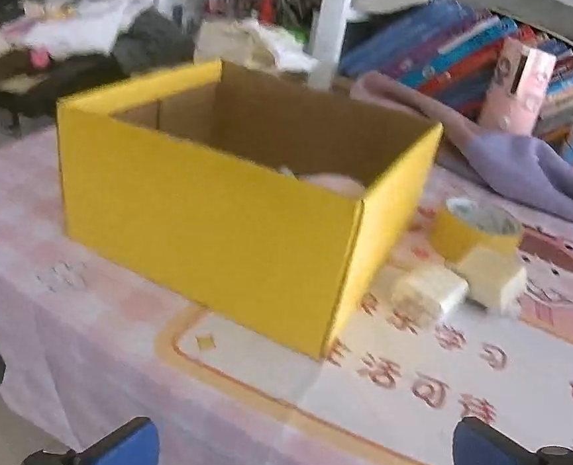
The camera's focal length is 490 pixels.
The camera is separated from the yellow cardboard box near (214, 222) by 12 in.
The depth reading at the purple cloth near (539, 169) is 23 in.
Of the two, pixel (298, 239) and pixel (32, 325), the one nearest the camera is pixel (298, 239).
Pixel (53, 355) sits 13 in from the camera.
